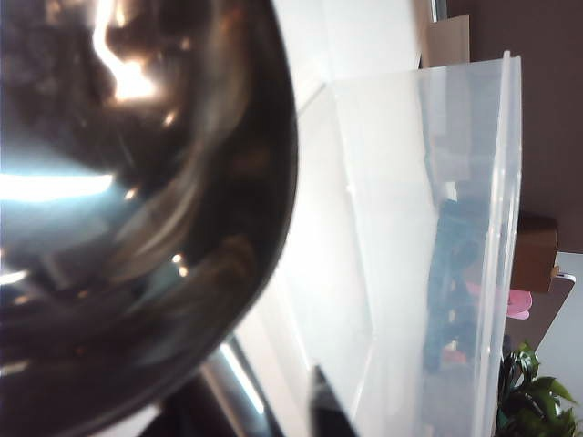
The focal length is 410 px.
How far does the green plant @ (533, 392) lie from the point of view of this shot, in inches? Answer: Measured from the camera, the green plant @ (533, 392) is 28.8 inches away.
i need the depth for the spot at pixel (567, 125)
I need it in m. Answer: Relative to the camera, the spot at pixel (567, 125) sits at a depth of 0.674 meters.
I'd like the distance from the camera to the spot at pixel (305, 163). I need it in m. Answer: From where the picture was taken, the spot at pixel (305, 163) is about 0.259 meters away.
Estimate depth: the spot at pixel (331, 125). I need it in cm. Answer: The estimated depth of the spot at pixel (331, 125) from the camera is 29.1 centimeters.
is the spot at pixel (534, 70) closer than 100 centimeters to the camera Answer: Yep.
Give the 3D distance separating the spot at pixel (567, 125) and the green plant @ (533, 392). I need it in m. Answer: The green plant @ (533, 392) lies at a distance from the spot at pixel (567, 125) of about 0.464 meters.
